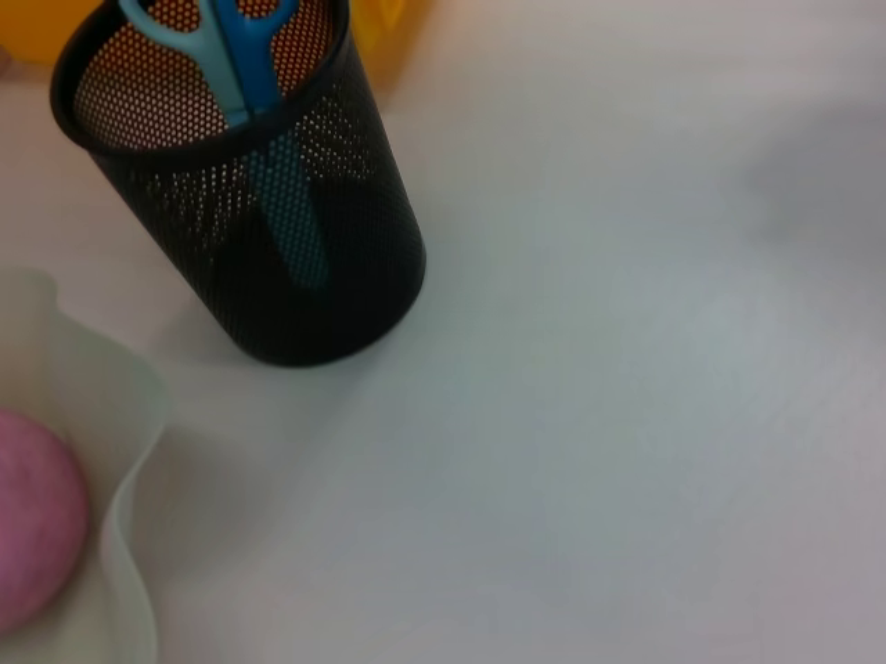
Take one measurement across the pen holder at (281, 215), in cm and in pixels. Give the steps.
Actual size: about 7.4 cm
Opposite edges: (131, 208), (383, 130)
Size in pixels = sqrt((383 - 131)^2 + (208 - 130)^2) = 264 px
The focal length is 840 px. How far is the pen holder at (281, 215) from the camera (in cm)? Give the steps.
Depth = focal length * actual size / size in pixels = 840 * 7.4 / 264 = 23.5 cm
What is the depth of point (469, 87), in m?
0.35
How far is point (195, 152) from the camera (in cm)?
20.4
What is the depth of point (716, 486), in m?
0.24
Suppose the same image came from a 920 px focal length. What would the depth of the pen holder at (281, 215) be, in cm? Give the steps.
Depth = focal length * actual size / size in pixels = 920 * 7.4 / 264 = 25.8 cm
